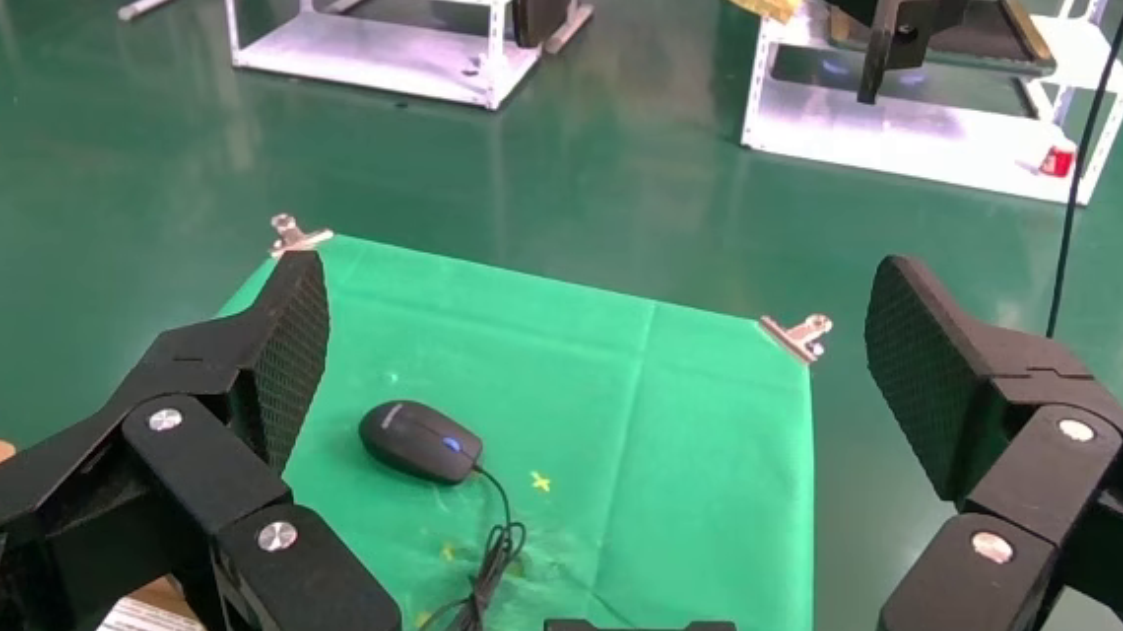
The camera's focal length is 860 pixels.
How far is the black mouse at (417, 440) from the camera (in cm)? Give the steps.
Real span ~ 10.2 cm
Edges: (362, 418), (476, 463)
Apparent span = sqrt((476 - 362)**2 + (463 - 418)**2) = 123 px
Depth = focal length * real span / apparent span = 860 * 10.2 / 123 = 71.3 cm
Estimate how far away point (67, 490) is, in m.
0.098
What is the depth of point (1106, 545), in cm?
10.1
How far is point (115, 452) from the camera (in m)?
0.108
